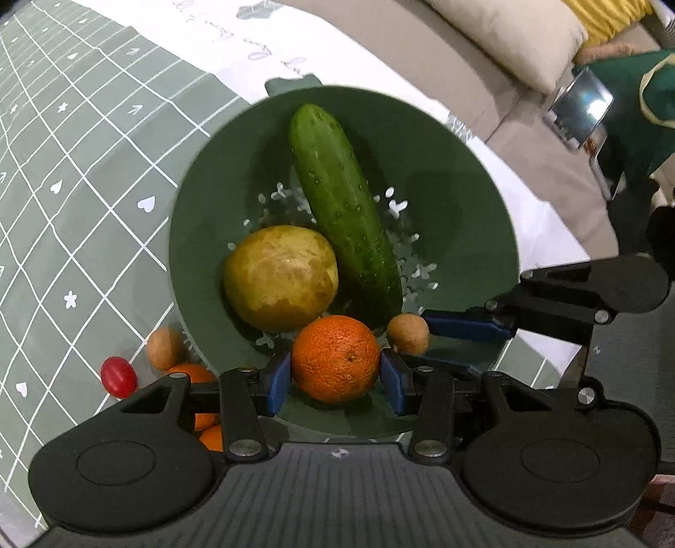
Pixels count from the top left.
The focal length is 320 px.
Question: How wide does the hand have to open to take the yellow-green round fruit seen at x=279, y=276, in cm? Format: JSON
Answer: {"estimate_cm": 6.4}

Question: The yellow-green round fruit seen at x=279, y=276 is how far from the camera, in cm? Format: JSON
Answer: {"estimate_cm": 15.5}

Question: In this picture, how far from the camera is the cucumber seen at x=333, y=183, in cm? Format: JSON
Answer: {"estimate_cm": 16.8}

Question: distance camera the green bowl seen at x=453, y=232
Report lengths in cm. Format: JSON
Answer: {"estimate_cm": 21.3}

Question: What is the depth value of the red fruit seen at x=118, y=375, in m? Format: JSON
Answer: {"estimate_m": 0.159}

